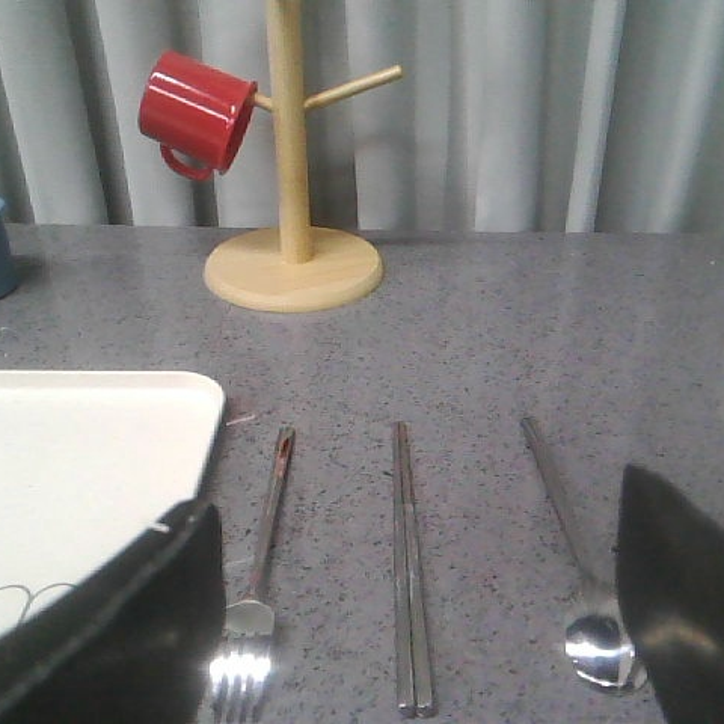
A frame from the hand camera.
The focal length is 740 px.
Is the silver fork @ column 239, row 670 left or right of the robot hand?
left

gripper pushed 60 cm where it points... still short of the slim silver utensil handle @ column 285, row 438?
no

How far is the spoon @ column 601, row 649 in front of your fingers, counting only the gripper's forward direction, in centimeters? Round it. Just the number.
16

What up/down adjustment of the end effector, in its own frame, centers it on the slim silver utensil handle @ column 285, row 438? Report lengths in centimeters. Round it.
down: 13

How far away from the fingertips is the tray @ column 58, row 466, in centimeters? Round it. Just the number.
35

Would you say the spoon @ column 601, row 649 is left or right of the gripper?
right

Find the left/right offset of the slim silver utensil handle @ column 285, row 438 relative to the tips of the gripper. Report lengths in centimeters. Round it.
left: 8

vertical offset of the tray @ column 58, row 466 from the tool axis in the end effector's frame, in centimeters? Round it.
down: 14

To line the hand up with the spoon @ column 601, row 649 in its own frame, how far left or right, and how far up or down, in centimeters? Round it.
right: 8 and down: 17

